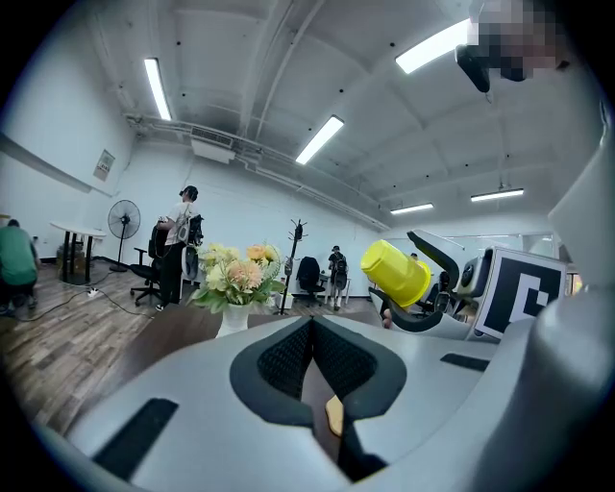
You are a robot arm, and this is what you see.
Quick one: depth of the spot at pixel (x=414, y=278)?
Options: 0.64 m | 0.31 m | 0.15 m
0.15 m
what's the gap in depth from the spot at pixel (x=263, y=147) to the spot at pixel (x=380, y=207)
Options: 5.81 m | 3.01 m | 1.56 m | 0.81 m
1.56 m
Depth order question: does the spot at pixel (x=205, y=164) come after the spot at pixel (x=373, y=228) going away from the camera?
Options: No | Yes
No
Work out how far the spot at pixel (x=226, y=185) is from the camera's viewpoint.
Options: 6.31 m | 1.33 m | 2.90 m | 0.61 m
2.90 m
I'd like the distance from the camera to the spot at pixel (x=268, y=134).
Options: 1.23 m | 2.61 m | 0.28 m | 0.58 m
2.61 m
